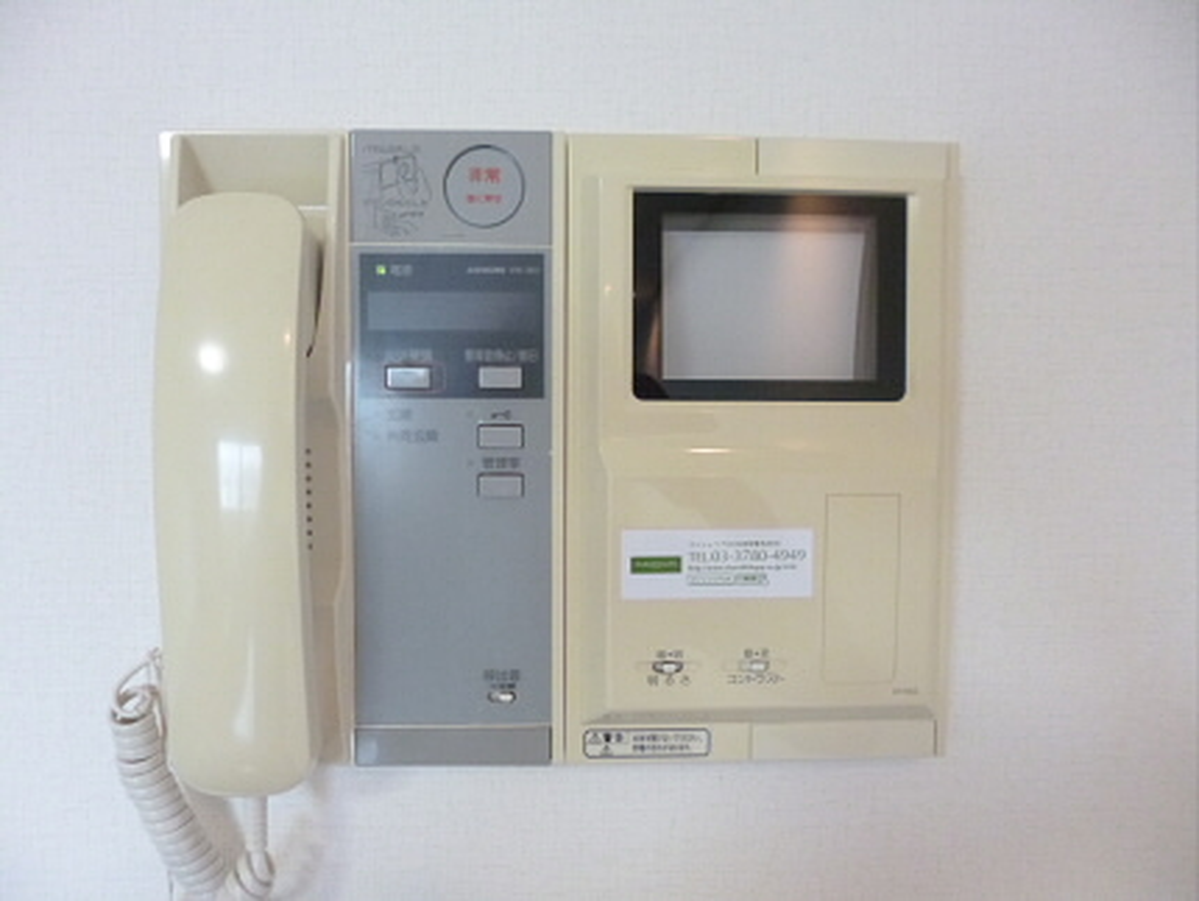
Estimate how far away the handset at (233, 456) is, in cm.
29.1
